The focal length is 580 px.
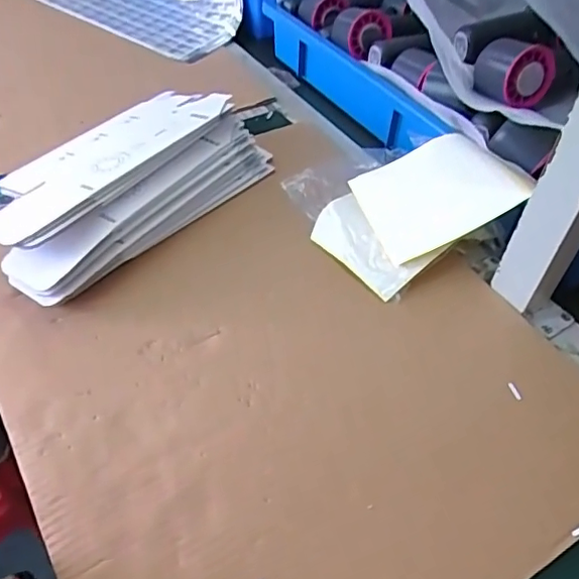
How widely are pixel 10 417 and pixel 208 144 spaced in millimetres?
309

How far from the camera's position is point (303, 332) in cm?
48.9

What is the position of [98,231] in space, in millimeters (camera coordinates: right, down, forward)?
(-163, -49, 492)

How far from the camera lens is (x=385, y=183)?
0.572 meters

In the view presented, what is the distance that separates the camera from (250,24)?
33.44 inches

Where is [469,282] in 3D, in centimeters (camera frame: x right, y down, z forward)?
(16.9, -0.6, 54.1)

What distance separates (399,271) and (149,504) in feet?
0.926

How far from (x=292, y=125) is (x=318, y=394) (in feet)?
1.218

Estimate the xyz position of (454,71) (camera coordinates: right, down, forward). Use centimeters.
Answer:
(16.5, -21.9, 58.1)

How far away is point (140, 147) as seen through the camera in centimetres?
55.3

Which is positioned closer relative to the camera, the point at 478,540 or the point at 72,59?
the point at 478,540

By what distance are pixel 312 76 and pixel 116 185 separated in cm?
37.4

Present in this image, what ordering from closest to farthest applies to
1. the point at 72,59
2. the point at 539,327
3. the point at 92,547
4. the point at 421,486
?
the point at 92,547, the point at 421,486, the point at 539,327, the point at 72,59

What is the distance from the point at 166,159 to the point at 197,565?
353 mm

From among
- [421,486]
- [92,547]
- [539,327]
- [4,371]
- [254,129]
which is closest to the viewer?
[92,547]

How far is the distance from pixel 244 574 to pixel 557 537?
8.30 inches

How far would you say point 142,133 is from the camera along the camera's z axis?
57.9cm

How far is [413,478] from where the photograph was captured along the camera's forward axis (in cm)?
41.4

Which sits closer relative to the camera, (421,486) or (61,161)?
(421,486)

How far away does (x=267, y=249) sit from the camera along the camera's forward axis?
0.551 metres

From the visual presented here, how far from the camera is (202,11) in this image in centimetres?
89.0

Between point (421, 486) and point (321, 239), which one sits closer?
point (421, 486)

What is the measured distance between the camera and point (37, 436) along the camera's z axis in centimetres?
41.4
